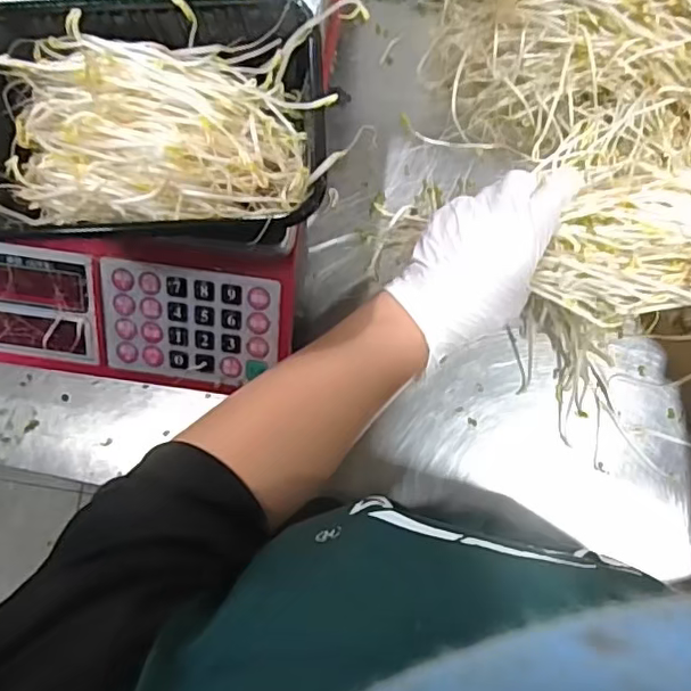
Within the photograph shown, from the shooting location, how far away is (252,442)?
1.115ft

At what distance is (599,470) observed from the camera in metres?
0.441

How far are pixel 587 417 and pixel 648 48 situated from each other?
10.29 inches

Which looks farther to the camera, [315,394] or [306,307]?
[306,307]

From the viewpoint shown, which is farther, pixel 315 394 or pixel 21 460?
pixel 21 460

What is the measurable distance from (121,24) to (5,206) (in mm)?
111

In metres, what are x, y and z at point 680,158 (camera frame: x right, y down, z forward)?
(0.246, -0.137, 0.454)

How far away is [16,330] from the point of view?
1.501 ft

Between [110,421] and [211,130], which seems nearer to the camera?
[211,130]

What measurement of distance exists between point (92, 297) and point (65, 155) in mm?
114

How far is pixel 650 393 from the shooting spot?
44.8 cm

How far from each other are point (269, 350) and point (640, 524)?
292mm

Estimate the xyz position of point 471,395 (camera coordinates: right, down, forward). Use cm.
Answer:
(9.4, 3.7, 46.1)

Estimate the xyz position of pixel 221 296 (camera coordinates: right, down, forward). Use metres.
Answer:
(-0.079, -0.031, 0.421)

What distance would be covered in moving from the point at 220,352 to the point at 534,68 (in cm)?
30.9

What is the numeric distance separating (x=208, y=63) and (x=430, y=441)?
28.0 cm

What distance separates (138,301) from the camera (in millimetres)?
433

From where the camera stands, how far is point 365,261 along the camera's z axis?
48.1cm

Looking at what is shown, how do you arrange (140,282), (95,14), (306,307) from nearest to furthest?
(95,14) → (140,282) → (306,307)

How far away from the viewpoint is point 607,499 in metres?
0.439

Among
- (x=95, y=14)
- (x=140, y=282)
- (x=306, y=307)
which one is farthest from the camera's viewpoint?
(x=306, y=307)

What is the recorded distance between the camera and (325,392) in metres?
0.357

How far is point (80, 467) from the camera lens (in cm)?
48.4
